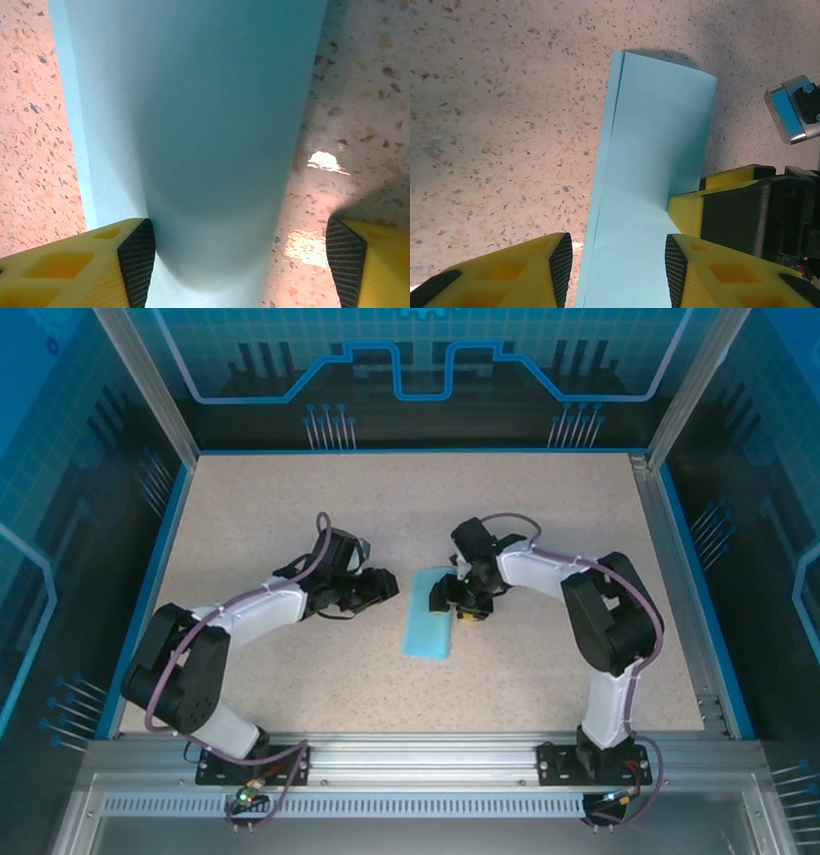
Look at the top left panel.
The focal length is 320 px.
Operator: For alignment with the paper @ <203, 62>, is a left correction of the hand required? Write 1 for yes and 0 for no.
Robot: 1
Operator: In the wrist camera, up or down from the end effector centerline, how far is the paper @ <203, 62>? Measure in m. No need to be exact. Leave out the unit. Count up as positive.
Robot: 0.05
